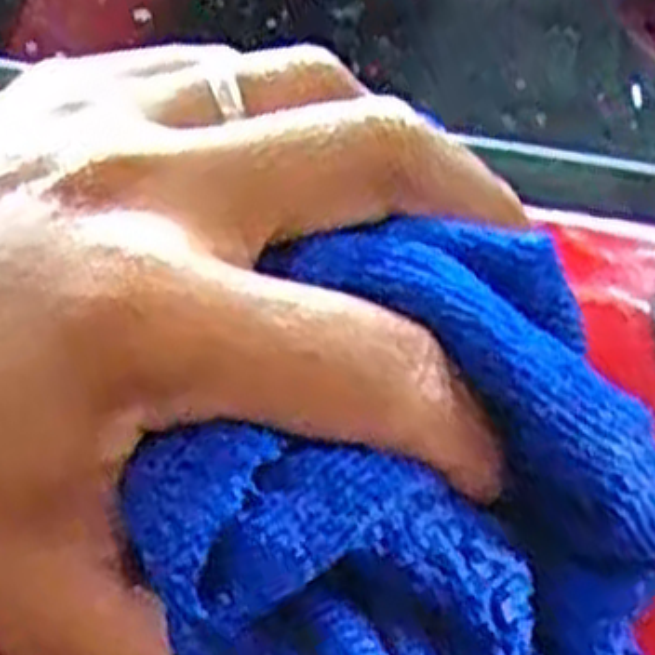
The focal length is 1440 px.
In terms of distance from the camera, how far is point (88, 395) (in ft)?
0.773

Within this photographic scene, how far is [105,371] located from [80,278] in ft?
0.054

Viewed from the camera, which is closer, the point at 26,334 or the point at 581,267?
the point at 26,334

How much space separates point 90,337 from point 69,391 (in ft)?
0.035

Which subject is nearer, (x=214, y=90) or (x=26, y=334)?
(x=26, y=334)

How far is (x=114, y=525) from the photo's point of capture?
24.5 centimetres

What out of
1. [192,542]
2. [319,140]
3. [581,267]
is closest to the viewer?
[192,542]

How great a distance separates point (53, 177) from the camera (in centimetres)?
25.5

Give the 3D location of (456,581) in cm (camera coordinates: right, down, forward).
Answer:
(2.2, 4.3, 24.8)

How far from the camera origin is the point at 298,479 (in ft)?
0.778

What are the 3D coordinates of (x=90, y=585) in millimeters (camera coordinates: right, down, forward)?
(-42, 46, 252)

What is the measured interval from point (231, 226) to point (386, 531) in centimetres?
5.9

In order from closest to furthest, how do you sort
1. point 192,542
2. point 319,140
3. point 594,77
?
point 192,542 → point 319,140 → point 594,77

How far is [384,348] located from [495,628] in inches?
2.11

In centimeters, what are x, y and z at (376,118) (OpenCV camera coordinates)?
(0.9, -3.7, 25.8)

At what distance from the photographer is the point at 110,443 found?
240mm

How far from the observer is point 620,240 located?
340 mm

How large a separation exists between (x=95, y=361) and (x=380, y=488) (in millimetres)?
52

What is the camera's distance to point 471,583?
25.0 centimetres

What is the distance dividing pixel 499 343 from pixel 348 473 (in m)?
0.035

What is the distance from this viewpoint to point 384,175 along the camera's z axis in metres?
0.258

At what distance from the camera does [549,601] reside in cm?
26.5

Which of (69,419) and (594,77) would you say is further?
(594,77)
